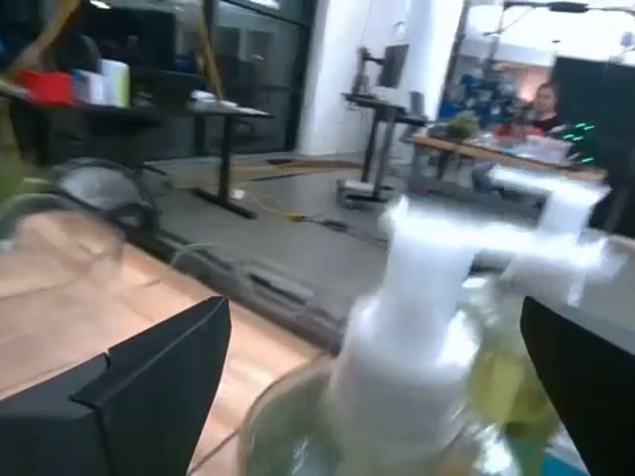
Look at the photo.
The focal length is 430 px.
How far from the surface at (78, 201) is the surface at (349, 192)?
~344 centimeters.
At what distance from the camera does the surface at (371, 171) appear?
~441 centimeters.
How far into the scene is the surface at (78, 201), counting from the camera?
~73 centimeters.
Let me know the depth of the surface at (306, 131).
~551 centimeters.
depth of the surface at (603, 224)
~401 centimeters.
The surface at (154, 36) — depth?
~366 centimeters.
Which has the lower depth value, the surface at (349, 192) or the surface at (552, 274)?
The surface at (552, 274).
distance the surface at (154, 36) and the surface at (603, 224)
~446 centimeters.
